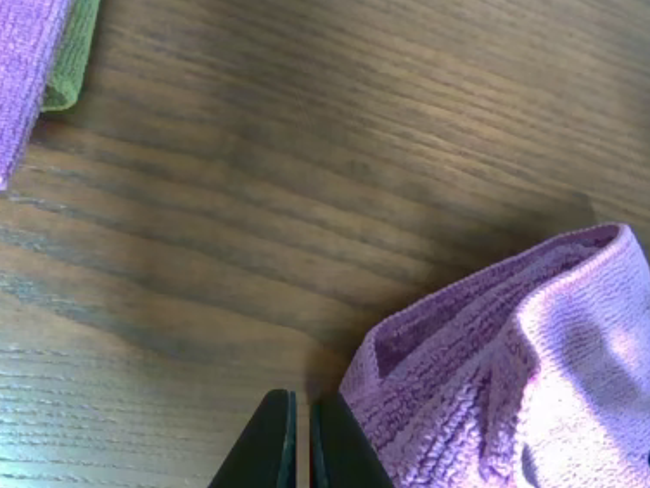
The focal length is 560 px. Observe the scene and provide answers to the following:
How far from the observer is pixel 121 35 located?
18.5 centimetres

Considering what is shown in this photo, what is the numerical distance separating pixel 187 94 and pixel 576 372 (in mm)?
162

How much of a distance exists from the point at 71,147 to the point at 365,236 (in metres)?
0.11

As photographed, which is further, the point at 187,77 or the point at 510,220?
the point at 510,220

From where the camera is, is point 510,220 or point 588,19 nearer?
point 510,220

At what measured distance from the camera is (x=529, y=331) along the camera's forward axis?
0.18 metres

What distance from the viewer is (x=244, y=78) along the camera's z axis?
0.20 metres

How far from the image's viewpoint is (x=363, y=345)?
213 millimetres

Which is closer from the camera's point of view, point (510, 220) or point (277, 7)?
point (277, 7)

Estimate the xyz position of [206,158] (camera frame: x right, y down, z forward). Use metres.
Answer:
(-0.042, -0.030, 0.196)

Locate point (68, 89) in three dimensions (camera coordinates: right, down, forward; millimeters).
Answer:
(-80, -48, 168)

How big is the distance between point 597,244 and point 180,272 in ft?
0.51

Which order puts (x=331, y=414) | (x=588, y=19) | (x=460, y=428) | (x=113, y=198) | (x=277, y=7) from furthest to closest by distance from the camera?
(x=588, y=19) > (x=277, y=7) > (x=113, y=198) > (x=460, y=428) > (x=331, y=414)

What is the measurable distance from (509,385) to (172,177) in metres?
0.12

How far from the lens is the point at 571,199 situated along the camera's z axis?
261 millimetres

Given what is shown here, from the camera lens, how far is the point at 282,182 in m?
0.21

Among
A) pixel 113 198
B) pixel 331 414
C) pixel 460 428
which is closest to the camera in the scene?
pixel 331 414

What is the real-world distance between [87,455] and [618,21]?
301mm

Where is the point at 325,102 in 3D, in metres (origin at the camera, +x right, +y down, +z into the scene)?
(0.000, -0.054, 0.214)

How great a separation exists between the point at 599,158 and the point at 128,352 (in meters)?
0.23

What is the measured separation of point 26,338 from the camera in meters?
0.17

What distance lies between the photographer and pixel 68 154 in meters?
0.18

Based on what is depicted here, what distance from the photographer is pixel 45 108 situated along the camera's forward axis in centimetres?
17.1
